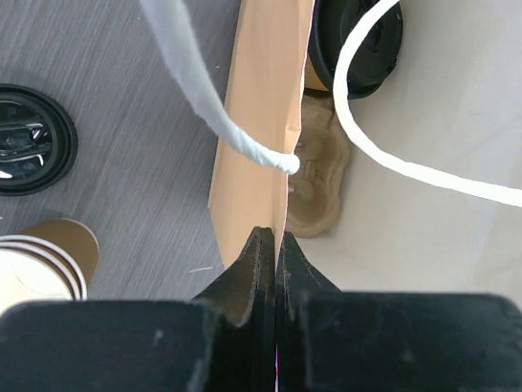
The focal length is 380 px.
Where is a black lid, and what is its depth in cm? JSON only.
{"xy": [25, 133], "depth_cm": 29.0}
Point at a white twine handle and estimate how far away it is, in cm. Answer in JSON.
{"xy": [505, 195], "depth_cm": 20.0}
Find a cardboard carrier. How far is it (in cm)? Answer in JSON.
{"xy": [482, 100], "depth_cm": 22.5}
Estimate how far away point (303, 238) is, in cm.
33.4
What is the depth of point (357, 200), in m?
0.32
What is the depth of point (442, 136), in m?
0.24
